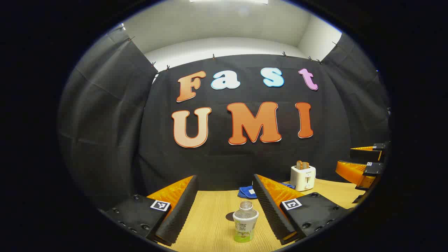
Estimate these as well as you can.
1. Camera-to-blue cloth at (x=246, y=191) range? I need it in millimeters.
527
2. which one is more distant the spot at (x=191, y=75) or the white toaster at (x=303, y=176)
spot at (x=191, y=75)
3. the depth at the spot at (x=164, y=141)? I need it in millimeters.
718
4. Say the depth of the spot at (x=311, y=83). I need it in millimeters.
695
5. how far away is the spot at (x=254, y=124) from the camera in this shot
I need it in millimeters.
667
